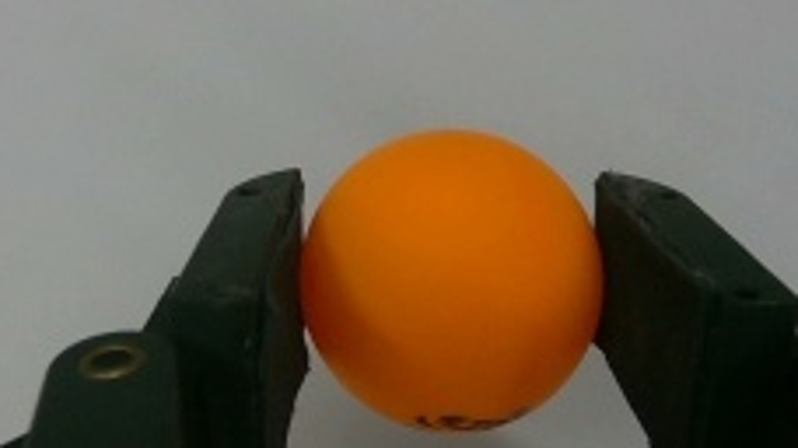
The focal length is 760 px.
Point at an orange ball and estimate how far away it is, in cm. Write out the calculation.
Location: (453, 281)
Edges: (302, 280), (600, 280)
Size in the image = 600 − 302 = 298 px
Real size ≈ 3.5 cm
Depth = focal length × real size ÷ size in the image = 760 × 3.5 ÷ 298 = 8.9 cm
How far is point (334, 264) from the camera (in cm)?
8.8
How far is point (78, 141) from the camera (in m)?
0.17
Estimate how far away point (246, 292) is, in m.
0.07
